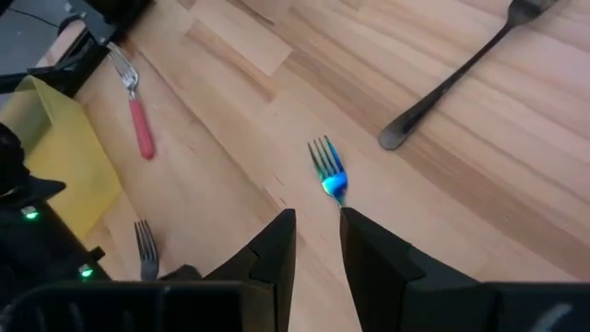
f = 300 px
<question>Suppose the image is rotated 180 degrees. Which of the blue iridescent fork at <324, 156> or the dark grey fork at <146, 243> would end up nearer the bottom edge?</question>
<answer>the blue iridescent fork</answer>
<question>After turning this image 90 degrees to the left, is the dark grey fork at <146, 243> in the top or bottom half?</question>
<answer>bottom</answer>
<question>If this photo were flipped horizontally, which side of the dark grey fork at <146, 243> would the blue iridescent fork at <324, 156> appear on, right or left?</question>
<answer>left</answer>
